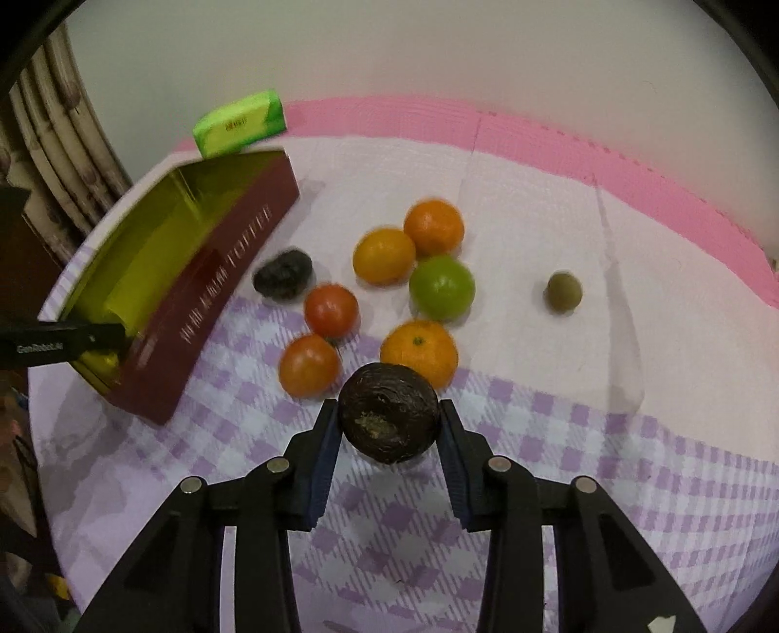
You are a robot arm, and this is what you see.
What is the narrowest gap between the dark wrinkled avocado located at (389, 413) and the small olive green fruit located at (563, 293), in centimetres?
10.6 cm.
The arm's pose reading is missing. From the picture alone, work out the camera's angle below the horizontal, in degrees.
58 degrees.
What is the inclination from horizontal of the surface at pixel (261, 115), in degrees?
89 degrees.
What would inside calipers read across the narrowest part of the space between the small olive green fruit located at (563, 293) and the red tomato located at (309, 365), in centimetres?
12.8 cm.
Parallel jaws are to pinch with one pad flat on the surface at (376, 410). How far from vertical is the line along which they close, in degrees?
33 degrees.
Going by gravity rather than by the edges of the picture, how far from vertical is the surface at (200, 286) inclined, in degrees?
1 degree.
